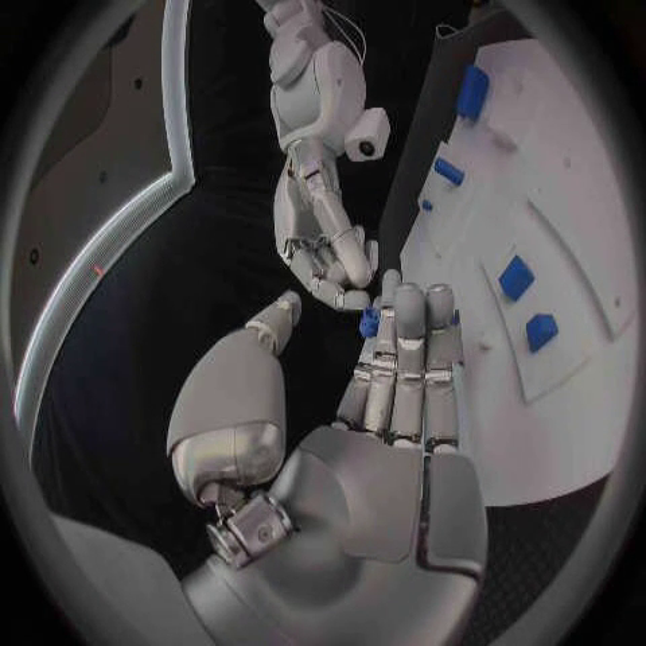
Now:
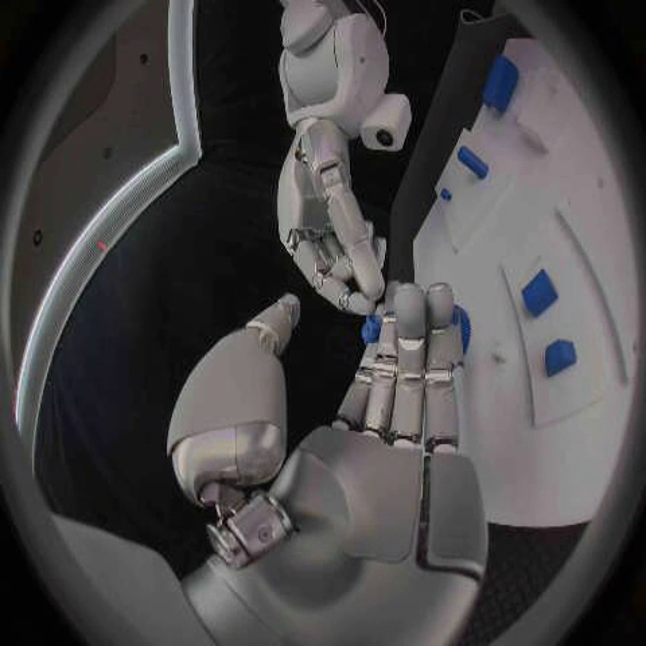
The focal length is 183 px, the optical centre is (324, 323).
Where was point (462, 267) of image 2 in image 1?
[445, 270]
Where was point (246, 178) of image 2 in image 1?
[239, 203]
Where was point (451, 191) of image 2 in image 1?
[432, 202]
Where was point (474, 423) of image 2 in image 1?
[465, 410]
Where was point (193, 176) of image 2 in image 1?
[187, 202]
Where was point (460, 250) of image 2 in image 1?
[443, 255]
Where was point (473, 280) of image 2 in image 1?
[455, 280]
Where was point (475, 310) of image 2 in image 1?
[459, 306]
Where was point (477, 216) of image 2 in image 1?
[455, 221]
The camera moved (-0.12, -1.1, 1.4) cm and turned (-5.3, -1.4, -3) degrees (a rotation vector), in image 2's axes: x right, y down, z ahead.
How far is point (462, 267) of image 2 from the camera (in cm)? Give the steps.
In image 1: (445, 270)
Lens distortion: too large to triangulate
Estimated depth: about 17.6 cm
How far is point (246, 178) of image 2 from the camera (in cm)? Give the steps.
In image 1: (239, 203)
Lens distortion: too large to triangulate
Estimated depth: about 131.6 cm
